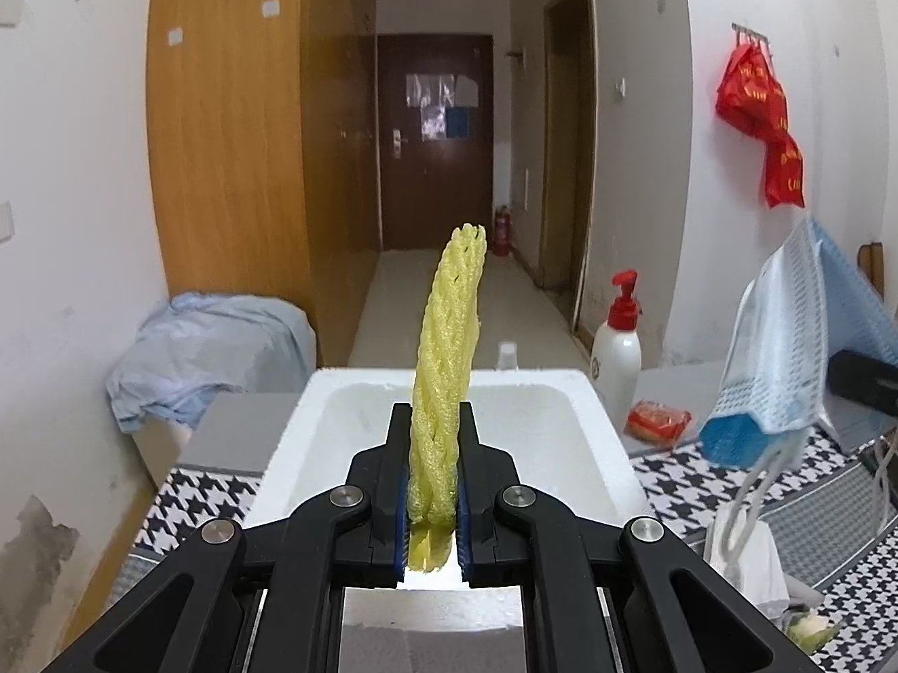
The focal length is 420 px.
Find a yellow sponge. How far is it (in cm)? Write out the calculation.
Location: (447, 338)
Endpoints: (412, 393), (463, 400)
Size in pixels = sqrt((463 - 412)^2 + (400 - 393)^2) = 51 px
Physical size ≈ 1.3 cm
Depth = focal length * physical size / size in pixels = 420 * 1.3 / 51 = 10.7 cm
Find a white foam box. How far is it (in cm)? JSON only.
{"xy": [428, 644], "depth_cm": 11.3}
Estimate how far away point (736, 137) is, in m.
1.089
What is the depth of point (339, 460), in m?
0.242
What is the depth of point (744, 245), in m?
1.243
